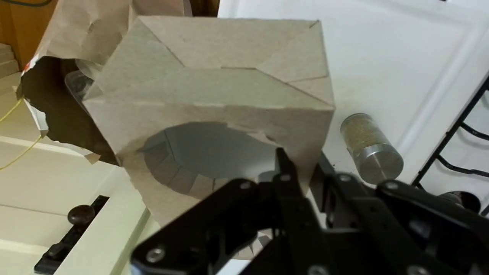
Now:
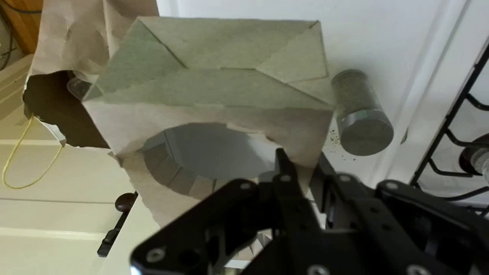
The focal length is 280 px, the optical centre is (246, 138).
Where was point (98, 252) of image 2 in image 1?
[36, 267]
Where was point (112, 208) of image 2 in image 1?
[63, 220]
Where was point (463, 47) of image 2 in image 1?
[441, 116]
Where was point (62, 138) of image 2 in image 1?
[45, 128]
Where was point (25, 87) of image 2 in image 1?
[30, 66]
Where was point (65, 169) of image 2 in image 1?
[9, 169]
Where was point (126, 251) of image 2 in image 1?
[81, 266]
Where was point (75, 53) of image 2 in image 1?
[95, 47]
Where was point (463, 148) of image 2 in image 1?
hidden
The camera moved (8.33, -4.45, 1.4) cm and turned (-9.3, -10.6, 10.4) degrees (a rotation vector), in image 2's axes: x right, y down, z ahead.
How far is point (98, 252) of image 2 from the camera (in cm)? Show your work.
Same point in image 1: (36, 267)
Lens distortion: small
With the camera's turn undone = (36, 267) rotated by (9.3, 10.6, -10.4) degrees = (135, 231)
Shift in x = 135 - 98 = 37 px
Pixels from centre = 135 - 246 = -111 px
Depth = (focal length × move right - pixels from centre × move ahead) / shift = (280 × 8.33 - (-111) × 1.4) / 37 = (2332.4 - (-155.4)) / 37 = 2487.8 / 37 = 67.2 cm
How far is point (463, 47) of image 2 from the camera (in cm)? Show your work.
Same point in image 1: (441, 116)
Lens distortion: small
With the camera's turn undone = (441, 116) rotated by (9.3, 10.6, -10.4) degrees = (527, 13)
Shift in x = 527 - 463 = 64 px
Pixels from centre = 527 - 246 = 281 px
Depth = (focal length × move right - pixels from centre × move ahead) / shift = (280 × 8.33 - 281 × 1.4) / 64 = (2332.4 - 393.4) / 64 = 1939 / 64 = 30.3 cm
